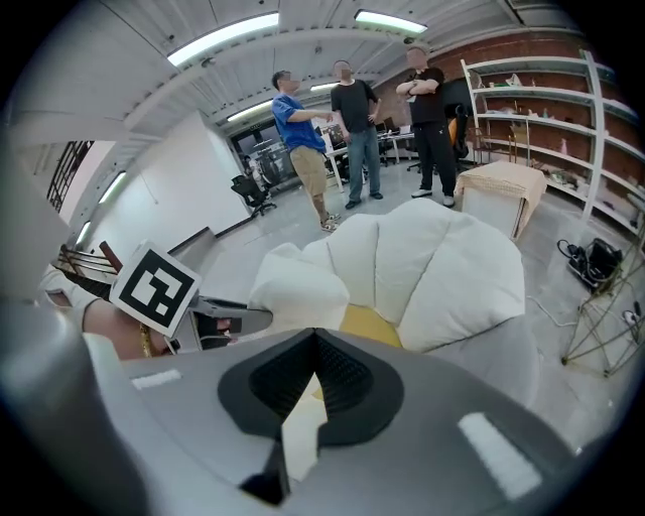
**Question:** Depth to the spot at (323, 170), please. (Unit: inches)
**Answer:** Roughly 50.0 in

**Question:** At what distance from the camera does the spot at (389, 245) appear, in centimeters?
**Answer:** Roughly 43.5 cm

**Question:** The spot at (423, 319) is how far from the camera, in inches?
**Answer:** Roughly 11.7 in

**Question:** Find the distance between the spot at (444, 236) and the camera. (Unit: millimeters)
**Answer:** Roughly 286 mm

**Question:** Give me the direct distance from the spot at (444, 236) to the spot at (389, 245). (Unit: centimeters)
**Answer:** Roughly 16.6 cm

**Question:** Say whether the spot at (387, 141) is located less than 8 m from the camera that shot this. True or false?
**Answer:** True

